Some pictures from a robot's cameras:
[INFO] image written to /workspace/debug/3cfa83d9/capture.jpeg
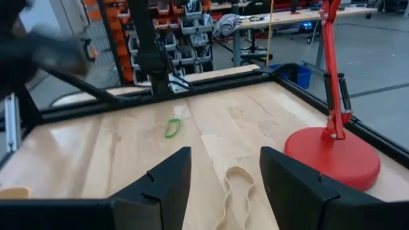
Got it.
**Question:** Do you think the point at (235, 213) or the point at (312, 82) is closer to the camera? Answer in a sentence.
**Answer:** The point at (235, 213) is closest.

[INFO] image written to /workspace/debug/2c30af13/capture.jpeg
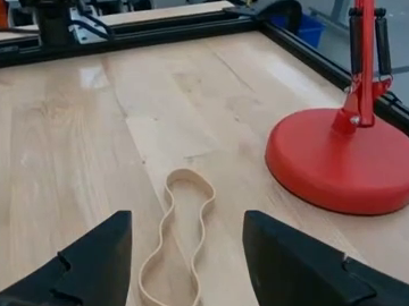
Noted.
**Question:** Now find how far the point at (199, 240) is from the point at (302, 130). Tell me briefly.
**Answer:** Just about 0.6 ft.

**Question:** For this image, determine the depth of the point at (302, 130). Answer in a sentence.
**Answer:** I'd estimate 1.3 ft.

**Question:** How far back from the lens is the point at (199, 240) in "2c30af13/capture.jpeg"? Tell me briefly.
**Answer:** 1.0 ft from the camera.

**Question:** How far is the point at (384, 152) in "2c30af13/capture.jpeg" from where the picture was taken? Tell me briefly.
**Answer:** About 1.3 ft from the camera.

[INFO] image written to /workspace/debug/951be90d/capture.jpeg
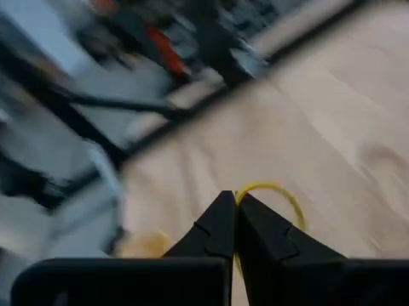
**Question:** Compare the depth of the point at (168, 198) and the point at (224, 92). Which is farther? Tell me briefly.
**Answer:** Looks like the point at (224, 92).

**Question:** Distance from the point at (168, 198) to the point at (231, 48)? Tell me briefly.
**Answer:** Roughly 1.2 ft in a straight line.

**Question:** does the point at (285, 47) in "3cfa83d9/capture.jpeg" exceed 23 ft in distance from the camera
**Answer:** Nope.

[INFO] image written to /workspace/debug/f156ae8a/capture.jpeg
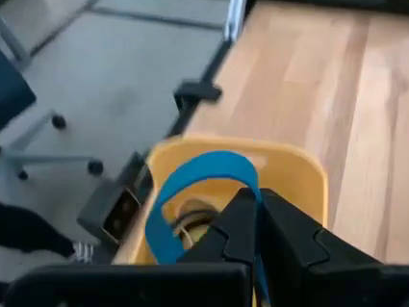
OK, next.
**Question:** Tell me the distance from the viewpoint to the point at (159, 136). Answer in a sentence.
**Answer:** That's 4.6 ft.

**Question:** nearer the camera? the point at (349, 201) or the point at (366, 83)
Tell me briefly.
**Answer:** The point at (349, 201), I think.

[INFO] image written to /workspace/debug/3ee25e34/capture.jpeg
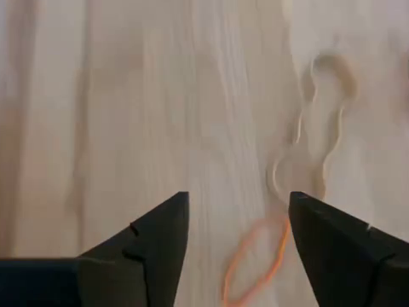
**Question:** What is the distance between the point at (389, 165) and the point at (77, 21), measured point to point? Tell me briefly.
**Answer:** 1.0 ft or so.

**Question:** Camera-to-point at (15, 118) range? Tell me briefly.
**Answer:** Approximately 0.7 ft.

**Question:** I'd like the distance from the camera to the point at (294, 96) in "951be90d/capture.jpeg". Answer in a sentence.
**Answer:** Its depth is about 1.7 ft.

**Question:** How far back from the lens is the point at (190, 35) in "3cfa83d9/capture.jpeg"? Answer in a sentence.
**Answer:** I'd estimate 6.9 ft.

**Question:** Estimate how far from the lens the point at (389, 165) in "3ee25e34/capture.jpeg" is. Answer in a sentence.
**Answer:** The point at (389, 165) in "3ee25e34/capture.jpeg" sits about 0.8 ft away.

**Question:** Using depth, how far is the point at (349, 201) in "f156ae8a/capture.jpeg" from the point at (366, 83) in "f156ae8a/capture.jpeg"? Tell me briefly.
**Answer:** Roughly 0.6 ft.

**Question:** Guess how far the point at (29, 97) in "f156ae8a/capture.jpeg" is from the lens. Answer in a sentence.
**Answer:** It's roughly 3.2 ft from the lens.

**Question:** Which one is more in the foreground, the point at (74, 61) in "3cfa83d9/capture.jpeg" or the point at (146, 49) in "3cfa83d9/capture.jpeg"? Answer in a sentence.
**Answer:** The nearer one is the point at (74, 61) in "3cfa83d9/capture.jpeg".

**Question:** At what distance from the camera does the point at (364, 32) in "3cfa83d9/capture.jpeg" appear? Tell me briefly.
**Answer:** 14.8 ft, roughly.

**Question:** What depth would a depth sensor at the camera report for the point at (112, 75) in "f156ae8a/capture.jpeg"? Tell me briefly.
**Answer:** Close to 5.5 ft.

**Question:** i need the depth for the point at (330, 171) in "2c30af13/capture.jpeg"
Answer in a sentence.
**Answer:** It's 1.2 ft away.

